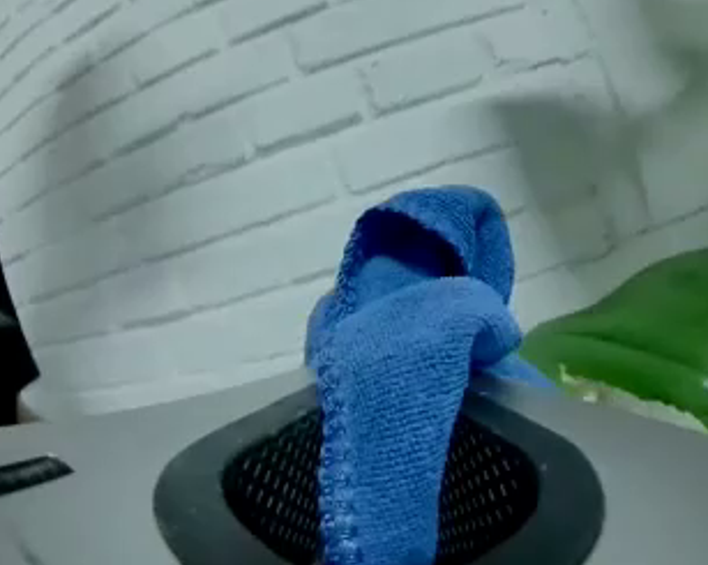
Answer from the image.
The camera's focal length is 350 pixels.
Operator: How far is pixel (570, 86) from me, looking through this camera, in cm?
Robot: ~27.3 cm
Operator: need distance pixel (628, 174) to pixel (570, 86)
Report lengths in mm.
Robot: ~112 mm
